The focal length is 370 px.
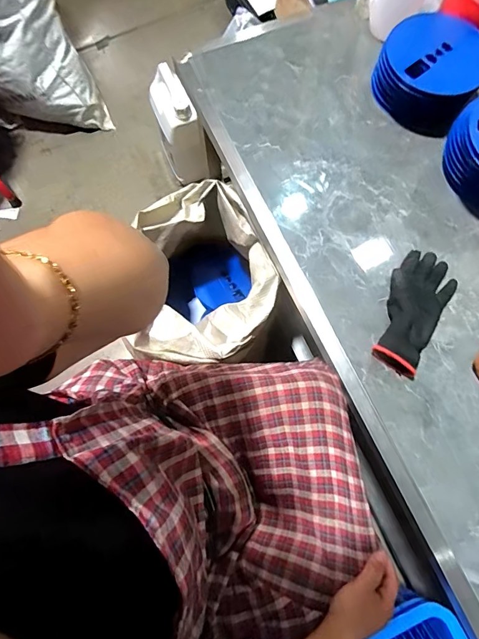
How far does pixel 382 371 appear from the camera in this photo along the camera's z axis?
55.3 cm

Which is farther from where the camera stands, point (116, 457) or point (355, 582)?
point (355, 582)

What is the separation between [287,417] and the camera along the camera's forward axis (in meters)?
0.514

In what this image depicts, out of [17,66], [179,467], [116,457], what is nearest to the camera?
[116,457]

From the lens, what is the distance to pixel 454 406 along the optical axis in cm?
53.6

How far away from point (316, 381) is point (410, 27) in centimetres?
61.4

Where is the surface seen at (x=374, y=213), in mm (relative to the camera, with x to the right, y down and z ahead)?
(230, -179, 634)

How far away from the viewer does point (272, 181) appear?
2.157 ft

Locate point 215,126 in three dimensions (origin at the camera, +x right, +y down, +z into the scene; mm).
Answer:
(-43, -348, 687)

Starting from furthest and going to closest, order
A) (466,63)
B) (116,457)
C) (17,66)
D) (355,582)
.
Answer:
(17,66)
(466,63)
(355,582)
(116,457)

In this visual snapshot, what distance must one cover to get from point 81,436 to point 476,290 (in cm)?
60.7

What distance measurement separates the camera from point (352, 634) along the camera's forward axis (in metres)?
0.408

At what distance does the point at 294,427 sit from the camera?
51.1 cm

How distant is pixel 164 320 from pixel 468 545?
1.824 feet

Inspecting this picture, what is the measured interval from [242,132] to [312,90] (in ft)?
0.560

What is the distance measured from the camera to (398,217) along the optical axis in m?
0.633

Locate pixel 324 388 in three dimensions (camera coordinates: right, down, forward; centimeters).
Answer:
(12.3, 10.0, 52.8)

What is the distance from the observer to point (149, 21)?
4.537ft

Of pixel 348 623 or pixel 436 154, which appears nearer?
pixel 348 623

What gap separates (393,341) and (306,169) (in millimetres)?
335

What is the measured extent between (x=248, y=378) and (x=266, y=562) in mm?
245

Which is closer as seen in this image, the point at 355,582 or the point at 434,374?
the point at 355,582

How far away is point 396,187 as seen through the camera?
653 millimetres
